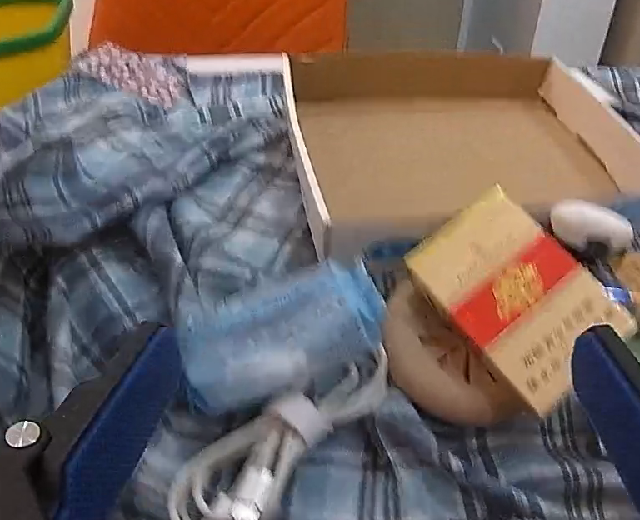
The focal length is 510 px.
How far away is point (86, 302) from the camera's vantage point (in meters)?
0.237

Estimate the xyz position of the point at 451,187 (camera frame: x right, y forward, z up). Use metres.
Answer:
(0.086, 0.327, 0.047)

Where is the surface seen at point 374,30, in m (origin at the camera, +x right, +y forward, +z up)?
(0.117, 1.062, 0.512)

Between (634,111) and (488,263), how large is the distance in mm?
288

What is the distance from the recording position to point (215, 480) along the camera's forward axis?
18.3cm

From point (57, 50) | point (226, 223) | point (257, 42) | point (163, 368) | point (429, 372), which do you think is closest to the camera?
point (163, 368)

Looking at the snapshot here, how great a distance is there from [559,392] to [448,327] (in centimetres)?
6.1

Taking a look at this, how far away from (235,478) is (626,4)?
5.116ft

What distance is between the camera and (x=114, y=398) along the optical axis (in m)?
0.085

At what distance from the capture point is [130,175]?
0.891ft

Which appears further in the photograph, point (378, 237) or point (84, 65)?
point (84, 65)

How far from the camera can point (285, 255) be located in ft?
0.935

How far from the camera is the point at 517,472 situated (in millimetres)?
186

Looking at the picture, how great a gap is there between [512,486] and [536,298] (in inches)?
3.06

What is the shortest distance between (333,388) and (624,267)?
0.166m

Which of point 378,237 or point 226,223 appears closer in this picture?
point 378,237

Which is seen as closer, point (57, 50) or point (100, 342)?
point (100, 342)

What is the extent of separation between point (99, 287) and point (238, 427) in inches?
3.98

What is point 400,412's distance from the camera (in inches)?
7.87

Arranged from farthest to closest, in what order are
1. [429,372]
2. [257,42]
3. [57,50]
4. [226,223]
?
[257,42] → [57,50] → [226,223] → [429,372]

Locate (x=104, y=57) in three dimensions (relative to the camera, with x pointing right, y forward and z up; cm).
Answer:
(-18.4, 37.6, 16.0)

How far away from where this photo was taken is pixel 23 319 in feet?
0.717

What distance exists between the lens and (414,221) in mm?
249
